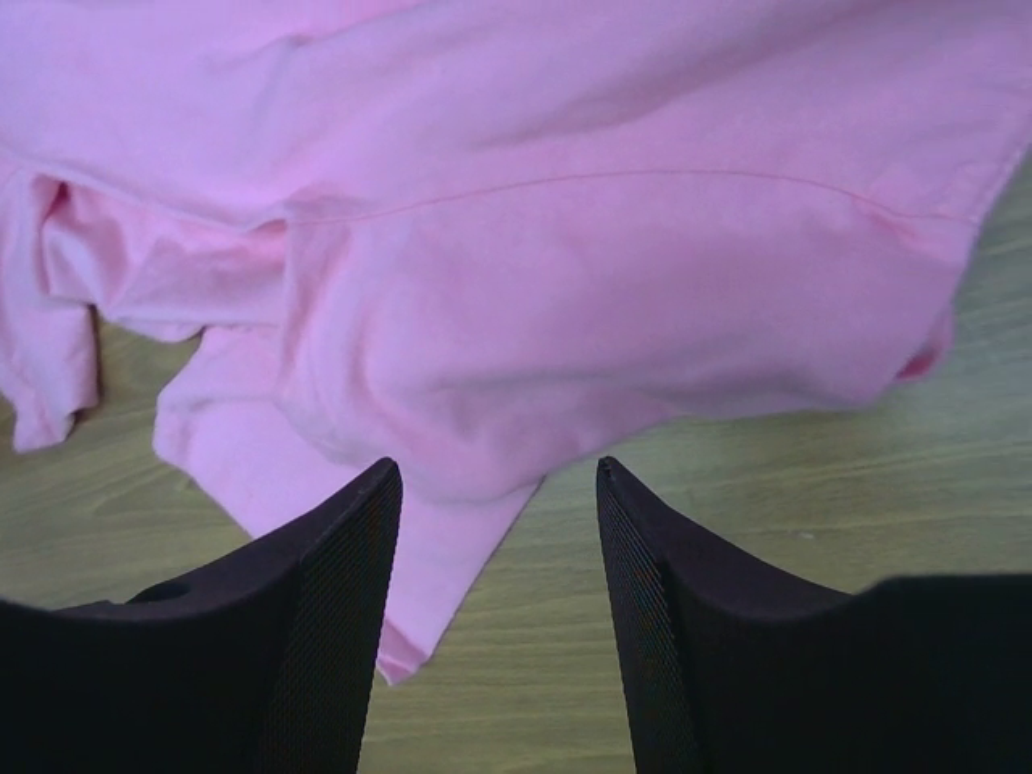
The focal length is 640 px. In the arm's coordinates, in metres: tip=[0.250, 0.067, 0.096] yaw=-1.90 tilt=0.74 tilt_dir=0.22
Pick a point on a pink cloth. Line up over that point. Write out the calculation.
Pink cloth: pixel (474, 241)
Going straight down, the gripper lands at: (590, 402)
Error right in the image: about -0.036 m
Error up in the image: about 0.052 m
Image right, in the arm's axes = (cos(yaw), sin(yaw)) = (cos(-1.90), sin(-1.90)) = (-0.323, -0.946)
Image up, in the arm's axes = (-sin(yaw), cos(yaw)) = (0.946, -0.323)
Move = error right * image right + error up * image up = -0.036 * (-0.323, -0.946) + 0.052 * (0.946, -0.323) = (0.061, 0.017) m
New position = tip + move = (0.250, 0.067) + (0.061, 0.017) = (0.311, 0.084) m
Length of the move = sqrt(0.061^2 + 0.017^2) = 0.063 m
Lined up before the move (within 0.02 m)? 0.063 >= 0.02, so no
